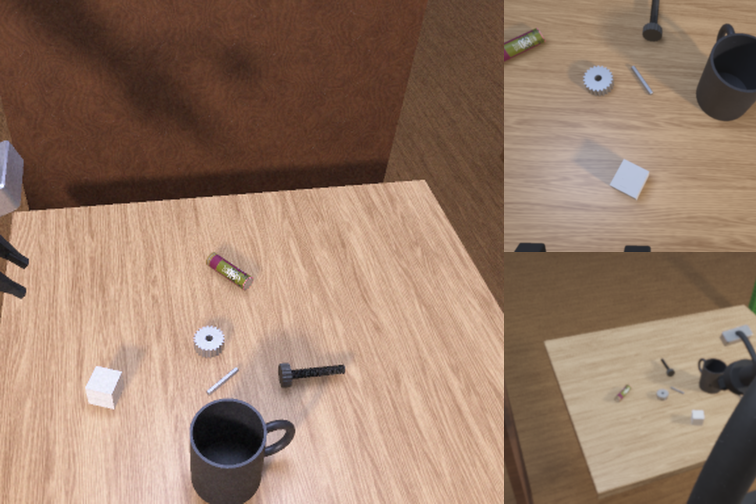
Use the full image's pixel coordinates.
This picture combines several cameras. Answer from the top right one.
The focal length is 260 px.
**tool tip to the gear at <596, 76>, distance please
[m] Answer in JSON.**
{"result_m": 0.271}

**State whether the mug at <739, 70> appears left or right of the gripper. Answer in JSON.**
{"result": "right"}

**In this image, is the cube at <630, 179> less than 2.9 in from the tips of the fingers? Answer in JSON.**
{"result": false}

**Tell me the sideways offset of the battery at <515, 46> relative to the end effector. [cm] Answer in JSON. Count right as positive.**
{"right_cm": -17.2}

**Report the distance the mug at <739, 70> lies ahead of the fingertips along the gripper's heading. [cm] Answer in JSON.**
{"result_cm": 28.1}

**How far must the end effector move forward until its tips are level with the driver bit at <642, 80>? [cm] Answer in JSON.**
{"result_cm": 27.2}

